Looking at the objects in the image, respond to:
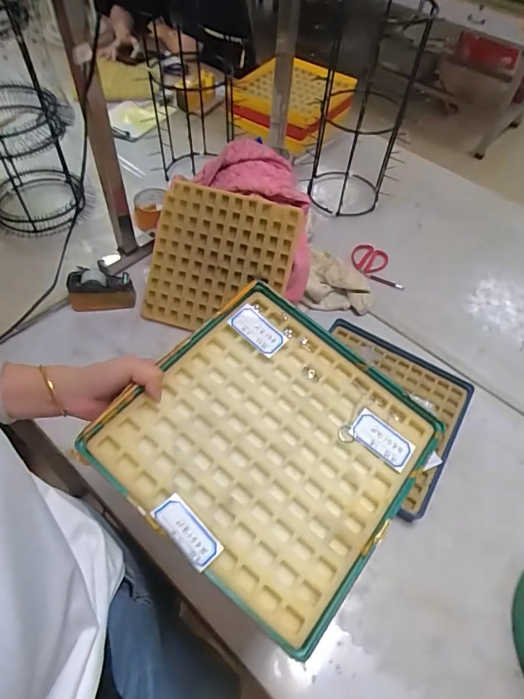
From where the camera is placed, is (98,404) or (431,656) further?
(431,656)

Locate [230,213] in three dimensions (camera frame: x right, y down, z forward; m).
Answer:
(-0.056, -0.246, 0.781)

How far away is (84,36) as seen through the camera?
0.62 m

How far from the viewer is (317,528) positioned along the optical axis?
16.35 inches

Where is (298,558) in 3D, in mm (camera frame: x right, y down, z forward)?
(33, 190, 395)

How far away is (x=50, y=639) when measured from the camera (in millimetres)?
284

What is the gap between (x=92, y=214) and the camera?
3.383ft

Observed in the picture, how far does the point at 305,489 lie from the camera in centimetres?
42.7

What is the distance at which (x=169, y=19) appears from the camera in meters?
1.51

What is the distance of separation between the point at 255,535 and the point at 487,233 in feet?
3.06

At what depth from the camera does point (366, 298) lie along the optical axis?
34.26 inches

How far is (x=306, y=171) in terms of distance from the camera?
3.462 feet

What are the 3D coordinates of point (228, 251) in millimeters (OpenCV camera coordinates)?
(-62, -178, 794)

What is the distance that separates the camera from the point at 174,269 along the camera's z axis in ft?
2.70

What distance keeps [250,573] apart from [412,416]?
0.23 m

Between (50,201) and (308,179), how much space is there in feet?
2.16

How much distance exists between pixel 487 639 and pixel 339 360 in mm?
416

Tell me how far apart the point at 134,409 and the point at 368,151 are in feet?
3.84

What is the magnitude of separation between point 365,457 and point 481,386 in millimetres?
449

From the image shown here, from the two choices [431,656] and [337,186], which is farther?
[337,186]

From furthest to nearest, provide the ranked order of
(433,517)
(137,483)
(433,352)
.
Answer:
(433,352) > (433,517) > (137,483)

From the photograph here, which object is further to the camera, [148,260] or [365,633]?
[148,260]

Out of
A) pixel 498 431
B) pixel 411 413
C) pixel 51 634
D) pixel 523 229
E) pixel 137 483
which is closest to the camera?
pixel 51 634
